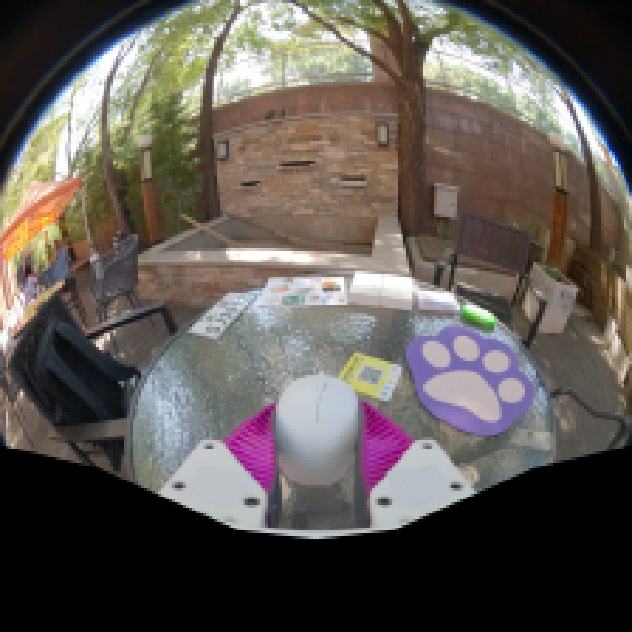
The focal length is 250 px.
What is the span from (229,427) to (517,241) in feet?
5.156

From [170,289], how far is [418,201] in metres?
2.889

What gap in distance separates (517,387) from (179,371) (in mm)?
621

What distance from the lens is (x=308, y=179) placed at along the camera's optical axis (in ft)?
9.369

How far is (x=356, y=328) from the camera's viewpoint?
0.492 metres

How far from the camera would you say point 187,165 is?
8.320 ft

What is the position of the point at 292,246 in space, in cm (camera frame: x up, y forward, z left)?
(86.2, 302.6, 30.7)

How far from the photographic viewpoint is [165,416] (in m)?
0.313

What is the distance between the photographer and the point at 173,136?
2141 millimetres

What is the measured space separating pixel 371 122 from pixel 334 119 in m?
0.453

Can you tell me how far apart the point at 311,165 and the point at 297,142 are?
1.253ft

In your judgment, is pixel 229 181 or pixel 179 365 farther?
pixel 229 181

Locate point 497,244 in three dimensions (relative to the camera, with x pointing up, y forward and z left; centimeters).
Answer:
(41.4, 109.7, -105.6)

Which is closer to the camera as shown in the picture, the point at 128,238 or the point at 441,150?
the point at 128,238

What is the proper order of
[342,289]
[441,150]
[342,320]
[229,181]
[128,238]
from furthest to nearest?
[229,181], [441,150], [128,238], [342,289], [342,320]

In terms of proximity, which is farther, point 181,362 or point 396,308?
point 396,308

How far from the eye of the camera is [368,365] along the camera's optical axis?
403mm

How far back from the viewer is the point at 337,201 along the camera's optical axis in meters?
2.931

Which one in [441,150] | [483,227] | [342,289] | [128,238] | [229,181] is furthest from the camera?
[229,181]

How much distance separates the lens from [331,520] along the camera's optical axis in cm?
19.6

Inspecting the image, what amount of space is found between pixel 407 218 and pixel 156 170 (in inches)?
131.47

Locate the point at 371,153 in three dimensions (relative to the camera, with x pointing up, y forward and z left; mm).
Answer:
(1960, 2476, -663)

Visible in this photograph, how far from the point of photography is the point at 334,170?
8.909ft
